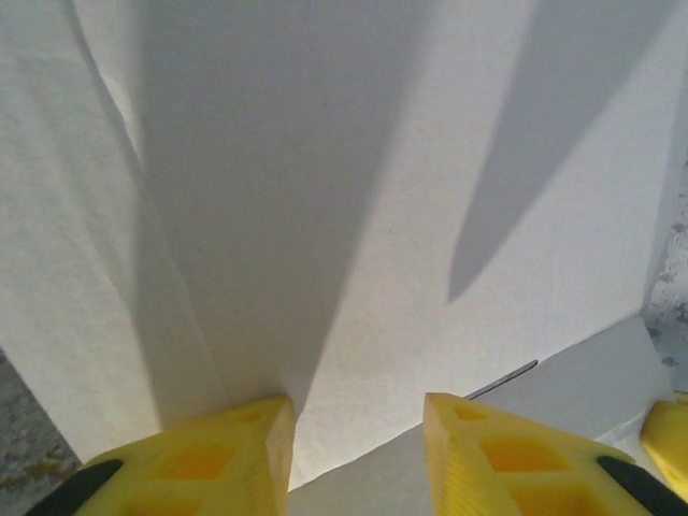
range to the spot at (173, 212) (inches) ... 3
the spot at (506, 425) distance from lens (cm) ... 7
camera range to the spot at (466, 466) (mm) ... 61
